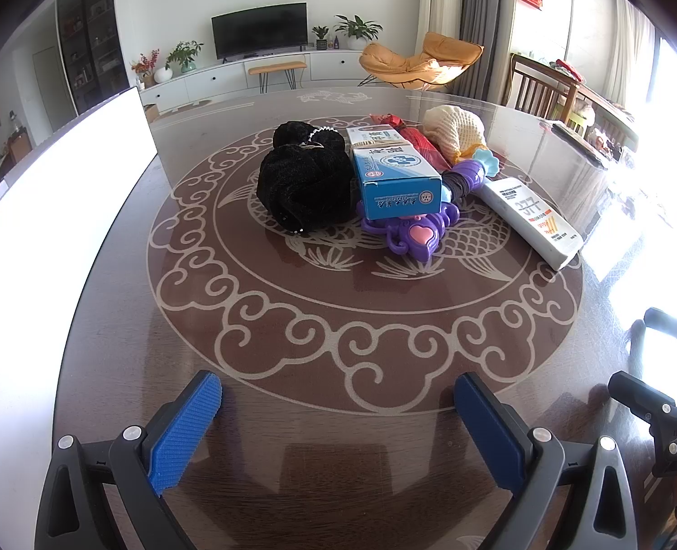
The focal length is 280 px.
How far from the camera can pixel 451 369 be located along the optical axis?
12.0 centimetres

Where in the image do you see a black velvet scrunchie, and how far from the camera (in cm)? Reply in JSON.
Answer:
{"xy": [303, 184], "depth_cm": 15.9}

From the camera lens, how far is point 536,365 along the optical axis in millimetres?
120

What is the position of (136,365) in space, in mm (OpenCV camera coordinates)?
(-109, 47, 116)

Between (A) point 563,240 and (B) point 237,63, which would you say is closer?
(A) point 563,240

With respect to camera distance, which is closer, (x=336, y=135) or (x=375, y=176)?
(x=375, y=176)

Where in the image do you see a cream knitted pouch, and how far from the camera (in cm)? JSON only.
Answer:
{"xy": [455, 128], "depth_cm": 23.0}

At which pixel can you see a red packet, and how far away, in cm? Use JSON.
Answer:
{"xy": [417, 139], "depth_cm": 21.6}

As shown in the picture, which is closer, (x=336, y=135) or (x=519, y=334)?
(x=519, y=334)

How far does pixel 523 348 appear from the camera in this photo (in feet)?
0.416

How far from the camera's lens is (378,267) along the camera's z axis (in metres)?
0.157

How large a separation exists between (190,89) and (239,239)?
2816mm

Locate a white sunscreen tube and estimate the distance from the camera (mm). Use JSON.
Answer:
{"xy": [530, 215], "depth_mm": 176}

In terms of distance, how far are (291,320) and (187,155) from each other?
0.264m

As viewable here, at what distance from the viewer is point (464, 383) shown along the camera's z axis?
0.327 feet

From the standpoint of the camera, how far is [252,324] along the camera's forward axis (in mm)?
133

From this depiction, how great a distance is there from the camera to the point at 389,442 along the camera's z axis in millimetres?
100

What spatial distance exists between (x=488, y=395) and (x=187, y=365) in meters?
0.134

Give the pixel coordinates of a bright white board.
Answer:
(47, 215)

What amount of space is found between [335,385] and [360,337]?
2.7 centimetres

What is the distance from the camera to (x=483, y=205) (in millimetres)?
205

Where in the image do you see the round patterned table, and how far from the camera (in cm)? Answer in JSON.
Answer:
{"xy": [297, 433], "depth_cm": 10.1}

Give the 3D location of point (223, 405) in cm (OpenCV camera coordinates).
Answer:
(-5.1, 5.8, 10.7)
